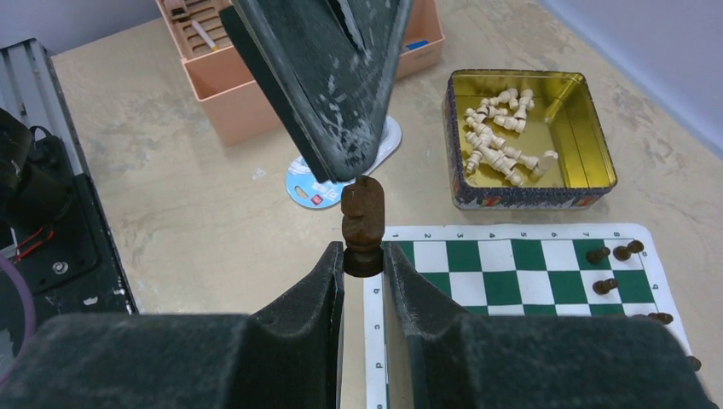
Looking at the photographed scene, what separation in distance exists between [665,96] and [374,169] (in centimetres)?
43.4

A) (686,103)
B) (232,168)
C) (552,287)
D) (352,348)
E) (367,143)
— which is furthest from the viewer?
(686,103)

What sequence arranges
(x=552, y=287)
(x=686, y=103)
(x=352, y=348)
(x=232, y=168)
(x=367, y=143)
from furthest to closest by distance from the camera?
(x=686, y=103), (x=232, y=168), (x=552, y=287), (x=352, y=348), (x=367, y=143)

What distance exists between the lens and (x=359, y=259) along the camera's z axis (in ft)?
0.458

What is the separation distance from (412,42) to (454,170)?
222 mm

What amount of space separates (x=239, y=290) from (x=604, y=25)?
2.092ft

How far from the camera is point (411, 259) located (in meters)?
0.415

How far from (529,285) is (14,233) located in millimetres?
576

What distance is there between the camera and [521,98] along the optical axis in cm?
48.7

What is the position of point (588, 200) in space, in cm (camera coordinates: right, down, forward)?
(25.0, -1.1, 41.8)

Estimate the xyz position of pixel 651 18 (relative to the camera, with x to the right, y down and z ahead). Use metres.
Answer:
(0.386, -0.262, 0.498)

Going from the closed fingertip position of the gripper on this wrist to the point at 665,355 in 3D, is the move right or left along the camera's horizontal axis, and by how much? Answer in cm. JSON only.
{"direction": "right", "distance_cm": 2.8}

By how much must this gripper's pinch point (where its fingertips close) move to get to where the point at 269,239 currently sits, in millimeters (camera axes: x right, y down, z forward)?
(-111, 17, 274)

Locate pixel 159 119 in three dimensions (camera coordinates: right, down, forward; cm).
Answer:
(-28.1, -12.2, 49.3)

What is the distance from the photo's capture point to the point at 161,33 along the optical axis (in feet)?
1.834

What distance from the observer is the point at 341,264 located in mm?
119

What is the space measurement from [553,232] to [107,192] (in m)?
0.537

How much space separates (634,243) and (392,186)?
272 millimetres

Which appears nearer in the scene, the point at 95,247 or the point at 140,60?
the point at 95,247

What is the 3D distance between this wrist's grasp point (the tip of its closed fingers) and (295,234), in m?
0.289

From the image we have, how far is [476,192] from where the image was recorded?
0.400 m

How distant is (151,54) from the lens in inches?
21.30

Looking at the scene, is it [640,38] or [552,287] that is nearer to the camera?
[552,287]

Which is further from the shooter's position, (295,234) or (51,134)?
(51,134)

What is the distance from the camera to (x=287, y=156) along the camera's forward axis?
1.540 ft

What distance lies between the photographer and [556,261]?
1.360 ft

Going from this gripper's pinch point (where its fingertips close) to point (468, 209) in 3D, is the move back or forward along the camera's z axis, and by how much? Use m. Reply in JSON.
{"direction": "forward", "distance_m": 0.287}
